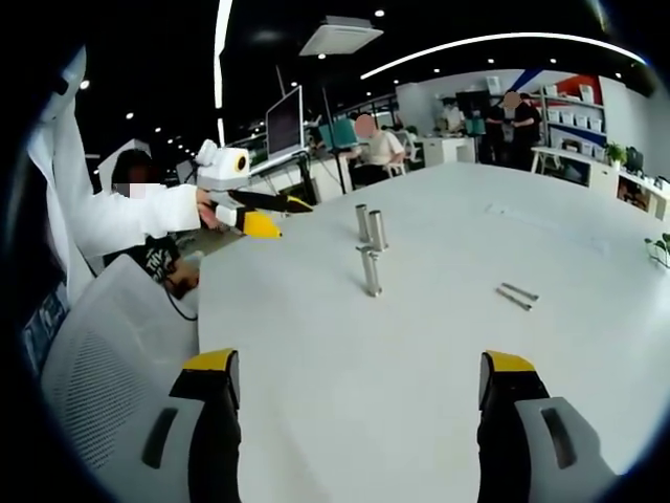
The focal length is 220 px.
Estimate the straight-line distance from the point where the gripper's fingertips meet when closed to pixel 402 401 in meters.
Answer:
0.069

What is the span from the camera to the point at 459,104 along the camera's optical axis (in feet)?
9.696

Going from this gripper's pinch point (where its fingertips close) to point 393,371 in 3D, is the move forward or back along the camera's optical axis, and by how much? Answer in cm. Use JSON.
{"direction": "forward", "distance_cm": 4.8}

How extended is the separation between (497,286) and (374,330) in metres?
0.160

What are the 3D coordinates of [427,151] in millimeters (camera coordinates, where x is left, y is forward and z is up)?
(-1265, 3082, 1660)

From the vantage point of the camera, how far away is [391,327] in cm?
21.8

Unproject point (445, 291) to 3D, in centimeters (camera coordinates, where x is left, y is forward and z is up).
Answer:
(-11.6, 24.4, -4.1)

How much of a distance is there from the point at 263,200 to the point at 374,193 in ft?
1.334

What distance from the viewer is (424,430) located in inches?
4.70

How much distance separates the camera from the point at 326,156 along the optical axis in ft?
6.804

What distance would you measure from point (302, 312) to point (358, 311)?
0.071 m

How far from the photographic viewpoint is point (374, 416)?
0.140 m

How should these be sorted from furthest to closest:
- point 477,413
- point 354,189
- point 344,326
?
1. point 354,189
2. point 344,326
3. point 477,413

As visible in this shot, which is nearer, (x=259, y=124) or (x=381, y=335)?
(x=381, y=335)

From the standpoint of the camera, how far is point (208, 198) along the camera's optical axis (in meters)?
0.268

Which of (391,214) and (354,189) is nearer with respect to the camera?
(391,214)

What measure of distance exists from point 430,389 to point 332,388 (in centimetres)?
8.4

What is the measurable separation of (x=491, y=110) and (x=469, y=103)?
425 millimetres

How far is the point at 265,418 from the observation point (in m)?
0.147

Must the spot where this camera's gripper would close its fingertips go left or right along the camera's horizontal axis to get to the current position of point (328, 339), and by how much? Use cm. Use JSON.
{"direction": "left", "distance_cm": 2.4}

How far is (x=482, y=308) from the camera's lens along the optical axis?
205 millimetres

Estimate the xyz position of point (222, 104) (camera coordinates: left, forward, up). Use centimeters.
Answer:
(248.2, 313.9, 303.0)

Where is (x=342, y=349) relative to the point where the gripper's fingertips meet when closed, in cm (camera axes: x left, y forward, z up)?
(0.8, 8.1, -2.9)

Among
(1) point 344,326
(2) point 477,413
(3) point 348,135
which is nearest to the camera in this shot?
(2) point 477,413

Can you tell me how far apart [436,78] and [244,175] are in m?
5.715

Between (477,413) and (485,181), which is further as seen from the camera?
(485,181)

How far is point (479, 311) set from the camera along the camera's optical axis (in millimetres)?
203
